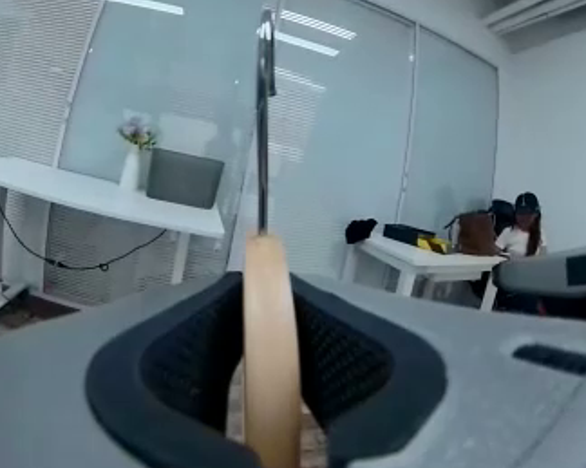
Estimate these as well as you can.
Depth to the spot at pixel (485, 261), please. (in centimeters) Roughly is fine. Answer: 146 cm, roughly.
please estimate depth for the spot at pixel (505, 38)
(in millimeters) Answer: Approximately 2135 mm.
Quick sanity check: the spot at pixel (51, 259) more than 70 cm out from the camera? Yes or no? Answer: Yes.
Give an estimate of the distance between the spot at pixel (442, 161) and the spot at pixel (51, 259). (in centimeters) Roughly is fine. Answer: My estimate is 279 cm.
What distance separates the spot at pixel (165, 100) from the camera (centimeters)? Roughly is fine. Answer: Depth: 128 cm.
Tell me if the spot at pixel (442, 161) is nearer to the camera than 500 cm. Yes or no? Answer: Yes.
